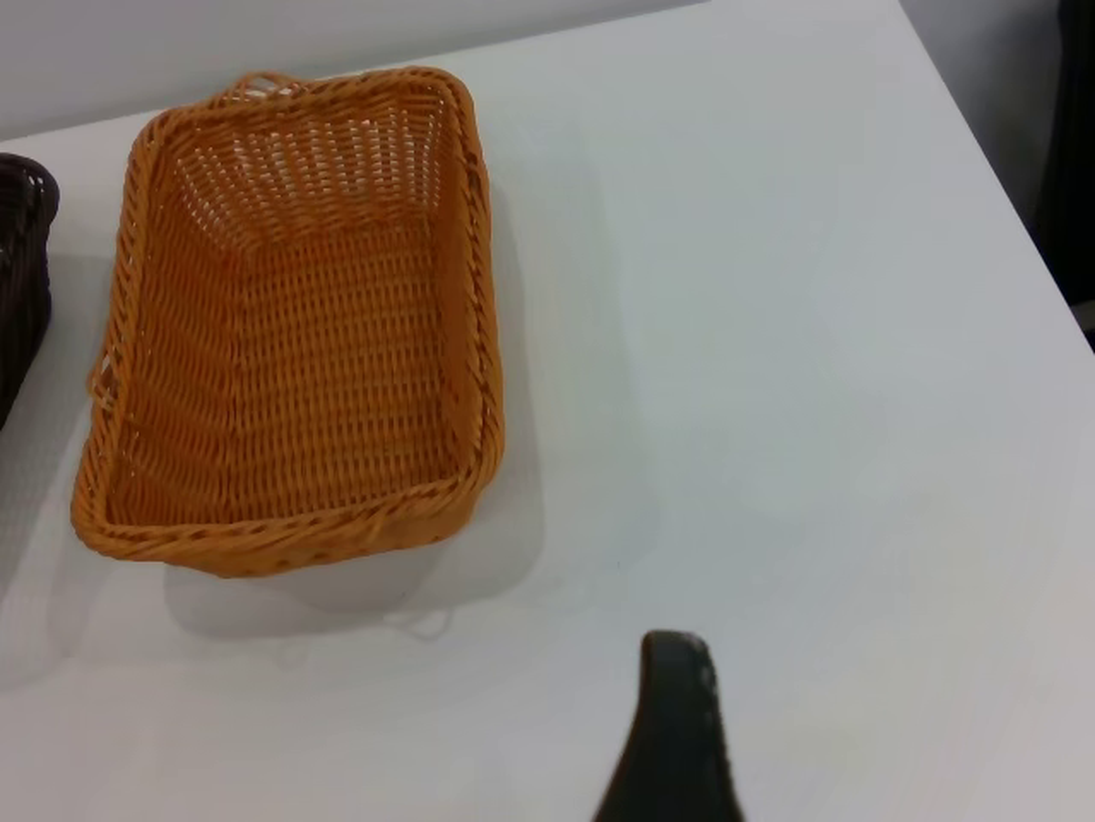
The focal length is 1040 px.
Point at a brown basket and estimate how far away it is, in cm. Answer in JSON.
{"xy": [291, 326], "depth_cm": 61.1}
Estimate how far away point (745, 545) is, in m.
0.51
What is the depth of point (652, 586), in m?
0.50
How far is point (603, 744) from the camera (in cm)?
46.7
